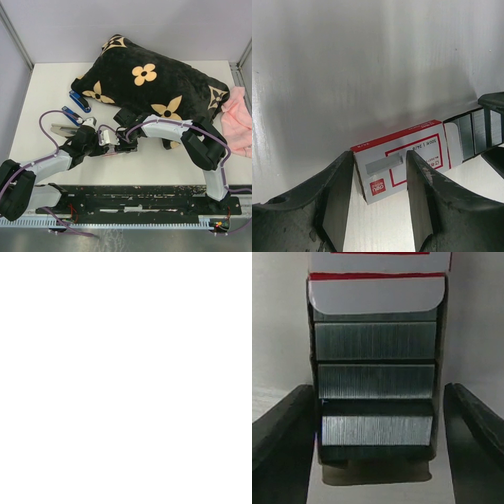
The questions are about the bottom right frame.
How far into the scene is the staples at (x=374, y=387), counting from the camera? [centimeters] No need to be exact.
14 centimeters
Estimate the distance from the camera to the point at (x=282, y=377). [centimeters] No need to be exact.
15 centimeters
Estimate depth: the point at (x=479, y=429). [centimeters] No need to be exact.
10 centimeters
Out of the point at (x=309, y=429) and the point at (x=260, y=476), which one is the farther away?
the point at (x=309, y=429)
